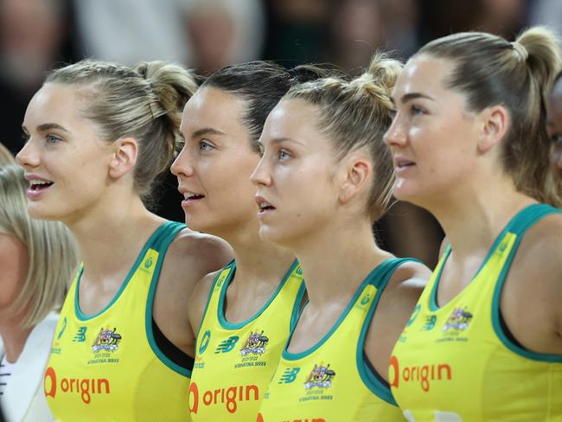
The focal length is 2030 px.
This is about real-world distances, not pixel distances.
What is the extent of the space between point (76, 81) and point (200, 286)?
0.89 m

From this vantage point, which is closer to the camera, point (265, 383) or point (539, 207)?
point (539, 207)

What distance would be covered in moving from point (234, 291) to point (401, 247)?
13.1 feet

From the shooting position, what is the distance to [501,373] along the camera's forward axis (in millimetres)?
4715

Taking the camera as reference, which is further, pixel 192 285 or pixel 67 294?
pixel 67 294

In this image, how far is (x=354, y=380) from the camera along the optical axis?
214 inches

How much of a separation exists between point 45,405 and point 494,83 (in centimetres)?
364

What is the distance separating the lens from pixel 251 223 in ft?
21.7

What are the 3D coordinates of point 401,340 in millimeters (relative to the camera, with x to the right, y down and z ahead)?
(313, 335, 5262)

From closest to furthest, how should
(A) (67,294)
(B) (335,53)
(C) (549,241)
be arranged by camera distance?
(C) (549,241), (A) (67,294), (B) (335,53)

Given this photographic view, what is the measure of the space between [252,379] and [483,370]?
151 cm

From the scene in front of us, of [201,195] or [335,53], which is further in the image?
[335,53]

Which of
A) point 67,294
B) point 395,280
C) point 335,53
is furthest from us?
point 335,53

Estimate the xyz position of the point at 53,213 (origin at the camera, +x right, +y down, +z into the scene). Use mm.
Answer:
(-789, 7, 7023)

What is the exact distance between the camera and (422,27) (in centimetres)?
1111

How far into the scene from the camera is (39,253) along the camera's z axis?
8477 mm

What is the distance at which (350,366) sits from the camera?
5480 mm

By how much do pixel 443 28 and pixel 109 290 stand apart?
4.20 metres

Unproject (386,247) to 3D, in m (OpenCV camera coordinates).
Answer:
(0.56, 0.19, 10.76)

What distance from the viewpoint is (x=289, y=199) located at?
5809 millimetres

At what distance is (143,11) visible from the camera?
11.7 meters

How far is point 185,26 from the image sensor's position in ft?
38.5

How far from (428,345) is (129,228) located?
2457 millimetres
